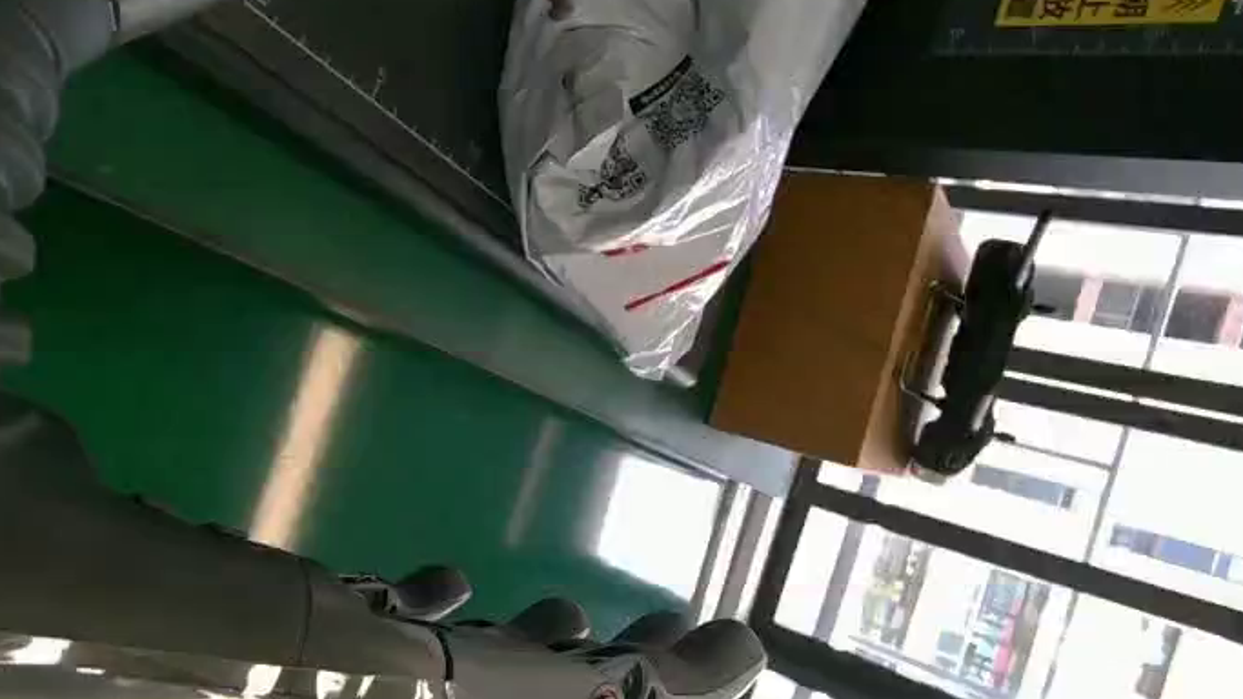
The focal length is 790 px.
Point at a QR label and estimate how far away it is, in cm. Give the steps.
Position in the image: (677, 119)
Endpoints: (655, 142), (710, 84)
Apparent size = sqrt((710 - 655)^2 + (142 - 84)^2) = 80 px
Actual size ≈ 2.7 cm
Depth = focal length * actual size / apparent size = 790 * 2.7 / 80 = 26.7 cm
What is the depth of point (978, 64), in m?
0.406
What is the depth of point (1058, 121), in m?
0.383
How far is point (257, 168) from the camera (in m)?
0.255
